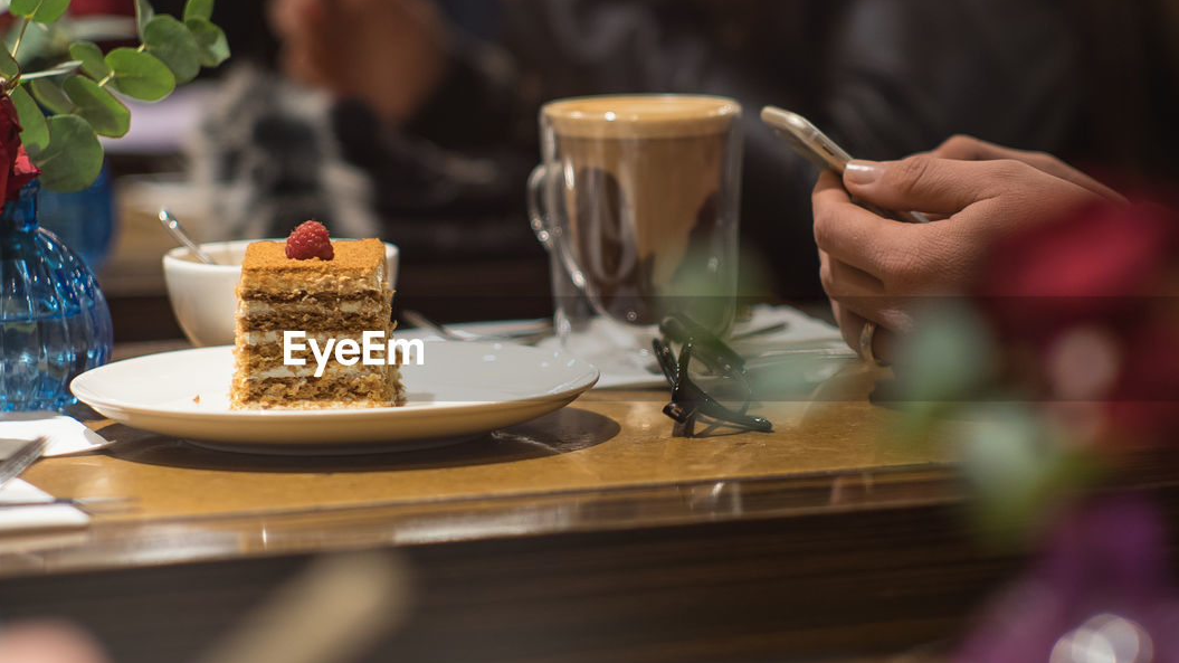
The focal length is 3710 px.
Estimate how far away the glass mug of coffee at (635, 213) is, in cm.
170.4
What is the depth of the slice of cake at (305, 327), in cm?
154.1
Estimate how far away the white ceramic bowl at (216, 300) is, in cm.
165.9
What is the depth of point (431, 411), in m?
1.536
